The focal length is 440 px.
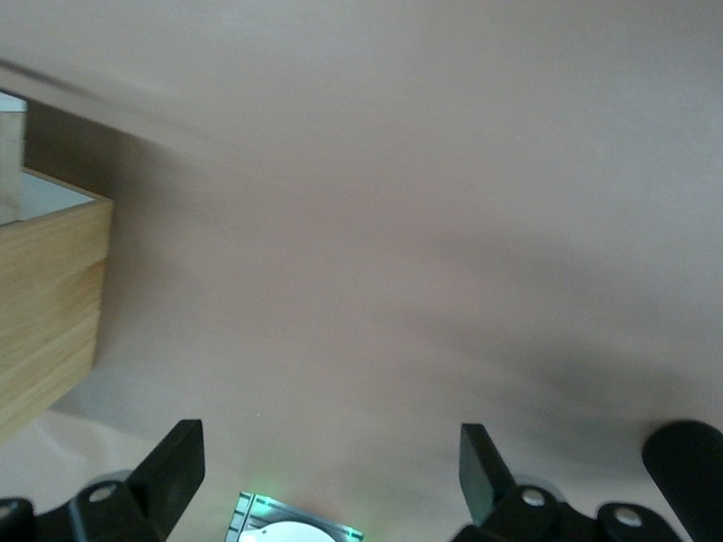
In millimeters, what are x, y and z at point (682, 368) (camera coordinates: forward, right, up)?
(502, 369, -111)

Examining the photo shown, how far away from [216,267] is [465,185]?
30.1 centimetres

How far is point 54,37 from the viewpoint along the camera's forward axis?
17.53 inches

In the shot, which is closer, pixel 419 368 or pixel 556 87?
pixel 556 87

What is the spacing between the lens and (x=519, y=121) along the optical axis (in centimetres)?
42.7

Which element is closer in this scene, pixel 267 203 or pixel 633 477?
pixel 267 203

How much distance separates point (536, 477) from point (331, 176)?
1.561 ft

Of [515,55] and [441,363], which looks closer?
[515,55]

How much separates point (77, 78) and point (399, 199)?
1.193 feet

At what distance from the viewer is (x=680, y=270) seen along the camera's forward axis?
462mm

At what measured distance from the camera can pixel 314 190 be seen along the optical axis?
0.47 m

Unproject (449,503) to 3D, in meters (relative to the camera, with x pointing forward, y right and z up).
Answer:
(0.616, 0.120, -0.327)

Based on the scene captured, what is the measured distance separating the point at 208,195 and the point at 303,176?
0.369 feet

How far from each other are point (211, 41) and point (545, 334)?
0.48m

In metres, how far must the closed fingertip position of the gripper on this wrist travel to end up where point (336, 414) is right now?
0.44

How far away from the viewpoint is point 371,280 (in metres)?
0.51

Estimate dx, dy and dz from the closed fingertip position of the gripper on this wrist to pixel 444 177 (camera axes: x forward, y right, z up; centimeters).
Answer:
(29.0, 9.4, 15.8)

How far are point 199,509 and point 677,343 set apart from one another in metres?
0.70

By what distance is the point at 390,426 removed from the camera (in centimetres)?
57.8

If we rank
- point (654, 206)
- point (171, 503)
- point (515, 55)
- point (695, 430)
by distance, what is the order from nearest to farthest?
1. point (171, 503)
2. point (515, 55)
3. point (654, 206)
4. point (695, 430)

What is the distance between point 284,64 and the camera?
43.1 centimetres

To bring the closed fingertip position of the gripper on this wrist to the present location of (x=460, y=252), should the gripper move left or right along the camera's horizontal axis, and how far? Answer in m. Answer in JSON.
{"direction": "right", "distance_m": 0.116}

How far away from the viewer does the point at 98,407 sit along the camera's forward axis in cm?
62.2

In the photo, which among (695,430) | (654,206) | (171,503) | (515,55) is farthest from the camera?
(695,430)

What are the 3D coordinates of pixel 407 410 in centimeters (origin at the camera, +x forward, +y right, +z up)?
(56.6, 5.6, -17.9)

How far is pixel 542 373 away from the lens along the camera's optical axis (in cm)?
52.4

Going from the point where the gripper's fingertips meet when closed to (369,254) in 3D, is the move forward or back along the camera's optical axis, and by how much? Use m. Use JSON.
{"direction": "forward", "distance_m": 0.330}
